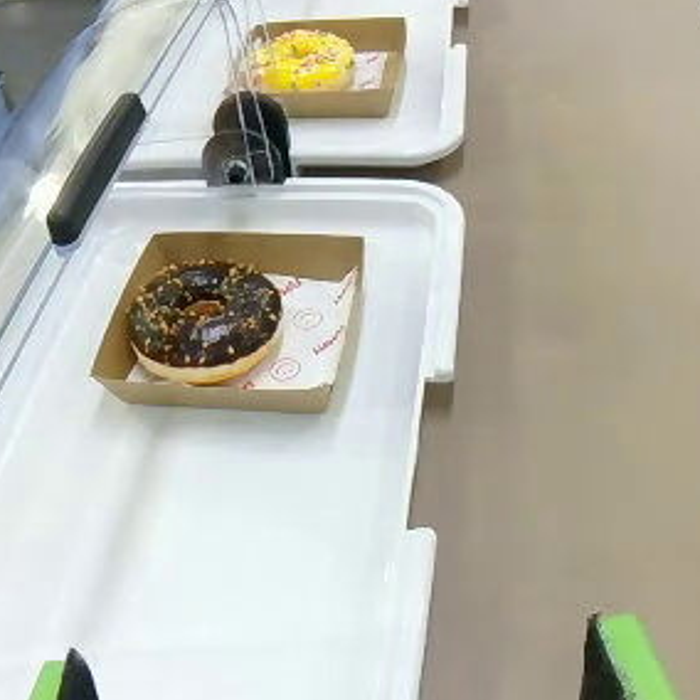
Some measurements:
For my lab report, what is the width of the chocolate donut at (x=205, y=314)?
About 9.2 cm
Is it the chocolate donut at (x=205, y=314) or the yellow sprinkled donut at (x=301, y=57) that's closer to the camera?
The chocolate donut
